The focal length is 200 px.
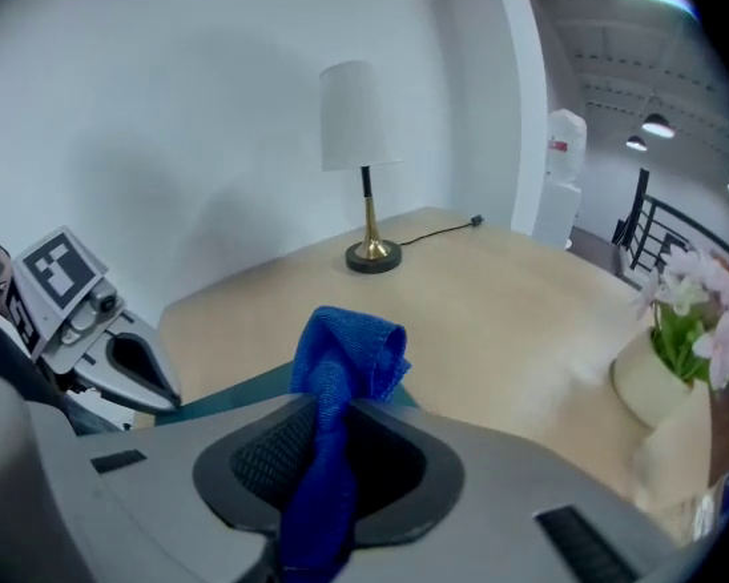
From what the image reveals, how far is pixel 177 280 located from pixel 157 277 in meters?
0.058

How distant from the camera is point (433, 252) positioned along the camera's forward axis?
48.5 centimetres

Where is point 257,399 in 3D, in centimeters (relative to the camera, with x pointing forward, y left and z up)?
(15.1, 9.4, -9.9)

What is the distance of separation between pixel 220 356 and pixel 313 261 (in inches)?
12.44

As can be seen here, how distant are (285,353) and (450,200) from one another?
0.952 metres

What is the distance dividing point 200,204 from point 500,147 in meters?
1.108

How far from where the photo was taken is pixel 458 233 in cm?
56.5

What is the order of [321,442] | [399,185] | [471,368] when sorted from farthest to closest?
[399,185] > [471,368] > [321,442]

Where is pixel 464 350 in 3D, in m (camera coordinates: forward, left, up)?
(0.261, -0.139, -0.080)

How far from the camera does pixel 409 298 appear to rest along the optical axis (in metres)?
0.357

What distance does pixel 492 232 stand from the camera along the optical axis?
1.842ft

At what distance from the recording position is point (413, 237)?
563 mm

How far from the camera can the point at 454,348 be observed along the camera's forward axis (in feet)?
0.871

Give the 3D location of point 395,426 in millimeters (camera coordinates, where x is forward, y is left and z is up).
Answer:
(72, -14, -54)

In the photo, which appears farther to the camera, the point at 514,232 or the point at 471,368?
the point at 514,232

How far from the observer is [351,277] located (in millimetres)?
427

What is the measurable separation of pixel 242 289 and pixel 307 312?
21.4 cm

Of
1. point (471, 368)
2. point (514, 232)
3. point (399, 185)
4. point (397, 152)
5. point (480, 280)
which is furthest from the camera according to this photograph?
point (399, 185)

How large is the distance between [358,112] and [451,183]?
0.745 m

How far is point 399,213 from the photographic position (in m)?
0.745

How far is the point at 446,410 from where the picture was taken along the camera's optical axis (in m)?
0.200

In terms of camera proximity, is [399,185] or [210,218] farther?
[399,185]

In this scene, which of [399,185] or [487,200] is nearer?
[399,185]
